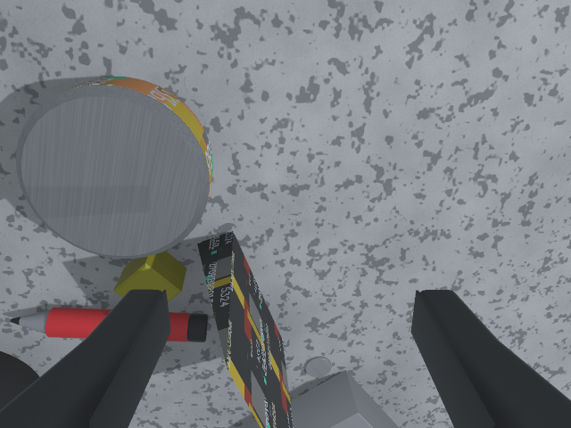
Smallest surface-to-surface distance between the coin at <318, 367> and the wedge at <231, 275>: 1.1 inches
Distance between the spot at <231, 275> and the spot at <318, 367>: 5.2 inches
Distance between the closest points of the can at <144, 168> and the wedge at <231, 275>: 0.7 inches
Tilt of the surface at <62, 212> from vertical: 90 deg
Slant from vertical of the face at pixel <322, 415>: 0 deg
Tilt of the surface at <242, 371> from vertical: 0 deg
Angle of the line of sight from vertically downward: 26 deg
